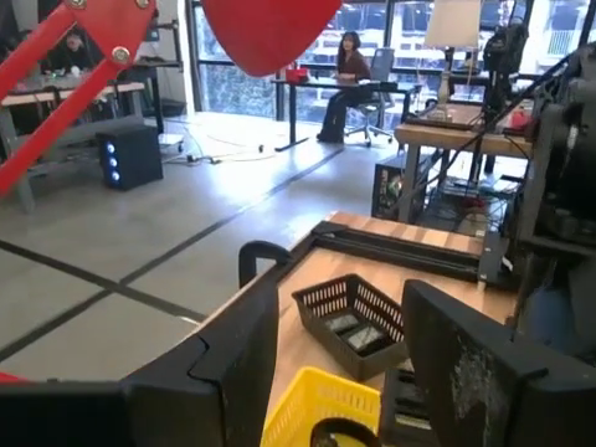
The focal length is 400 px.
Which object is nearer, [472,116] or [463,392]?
[463,392]

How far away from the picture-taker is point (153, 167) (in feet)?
12.416

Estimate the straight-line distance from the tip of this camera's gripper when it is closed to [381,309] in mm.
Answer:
467

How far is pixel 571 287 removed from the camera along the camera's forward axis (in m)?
0.150

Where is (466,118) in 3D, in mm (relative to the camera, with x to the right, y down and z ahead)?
(835, -520, 1970)

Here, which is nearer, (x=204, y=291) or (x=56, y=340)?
(x=56, y=340)

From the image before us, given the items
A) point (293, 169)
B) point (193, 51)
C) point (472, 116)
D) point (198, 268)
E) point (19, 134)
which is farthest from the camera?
point (193, 51)

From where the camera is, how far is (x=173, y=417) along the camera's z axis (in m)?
0.042

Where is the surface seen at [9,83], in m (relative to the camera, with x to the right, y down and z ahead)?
(-0.154, -0.075, 0.217)

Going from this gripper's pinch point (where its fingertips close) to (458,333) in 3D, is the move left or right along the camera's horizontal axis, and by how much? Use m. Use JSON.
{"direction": "right", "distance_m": 0.017}

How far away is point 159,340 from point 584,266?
6.142ft

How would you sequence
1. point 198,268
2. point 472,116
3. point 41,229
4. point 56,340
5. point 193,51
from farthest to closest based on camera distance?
point 193,51, point 41,229, point 198,268, point 472,116, point 56,340

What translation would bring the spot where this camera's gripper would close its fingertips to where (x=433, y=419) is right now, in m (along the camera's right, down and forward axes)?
(0.017, 0.023, -0.023)

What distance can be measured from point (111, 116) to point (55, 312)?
225.8 cm

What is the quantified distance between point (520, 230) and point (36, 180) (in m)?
4.430

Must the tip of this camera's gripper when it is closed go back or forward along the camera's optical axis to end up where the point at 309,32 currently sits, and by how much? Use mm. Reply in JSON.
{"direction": "forward", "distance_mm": 122}

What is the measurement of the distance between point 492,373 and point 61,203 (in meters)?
3.818

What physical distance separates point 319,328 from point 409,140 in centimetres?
150.4

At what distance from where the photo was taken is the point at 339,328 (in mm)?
556

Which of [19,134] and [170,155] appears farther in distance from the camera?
[170,155]

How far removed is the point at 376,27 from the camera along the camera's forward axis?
419.1 centimetres

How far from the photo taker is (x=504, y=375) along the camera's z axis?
0.060m

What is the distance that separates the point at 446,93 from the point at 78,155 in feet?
10.242

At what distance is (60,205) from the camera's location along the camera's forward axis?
10.739 ft

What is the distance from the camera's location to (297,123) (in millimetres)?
5246

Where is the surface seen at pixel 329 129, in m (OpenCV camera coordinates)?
(0.385, -1.132, 4.872)

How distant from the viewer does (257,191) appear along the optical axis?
11.607 ft
